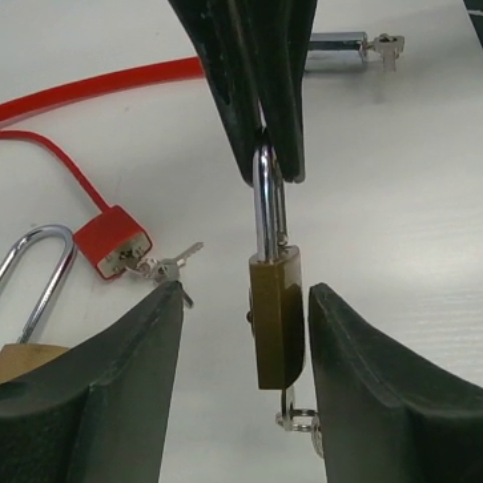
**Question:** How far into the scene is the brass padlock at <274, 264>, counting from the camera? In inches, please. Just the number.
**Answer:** 4.8

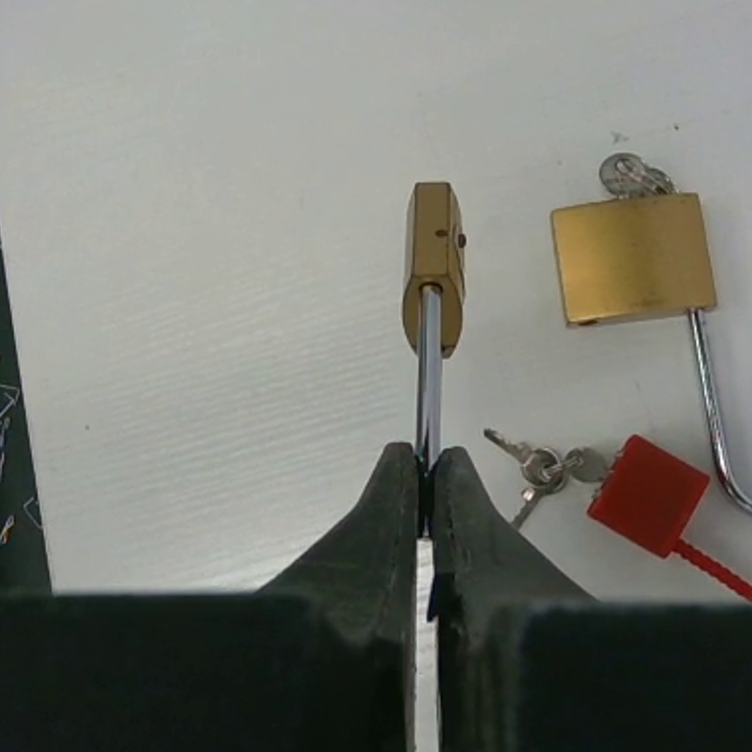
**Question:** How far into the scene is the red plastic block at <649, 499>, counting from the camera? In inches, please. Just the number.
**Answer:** 10.6

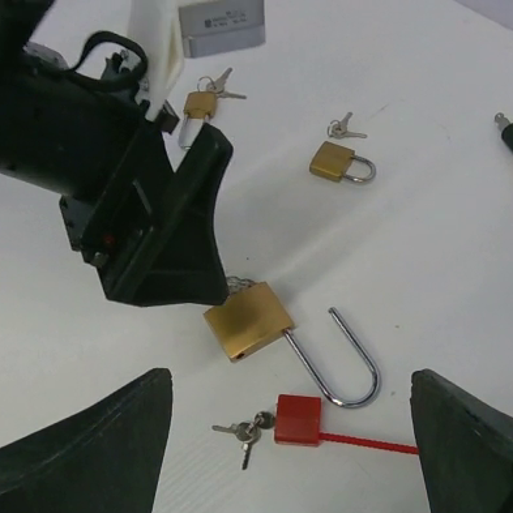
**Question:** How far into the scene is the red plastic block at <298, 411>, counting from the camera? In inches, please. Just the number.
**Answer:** 14.0

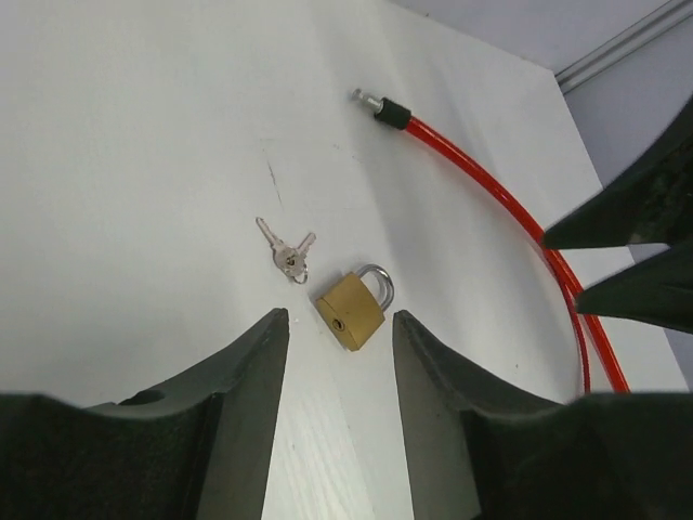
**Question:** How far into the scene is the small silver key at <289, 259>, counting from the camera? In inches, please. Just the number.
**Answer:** 9.3

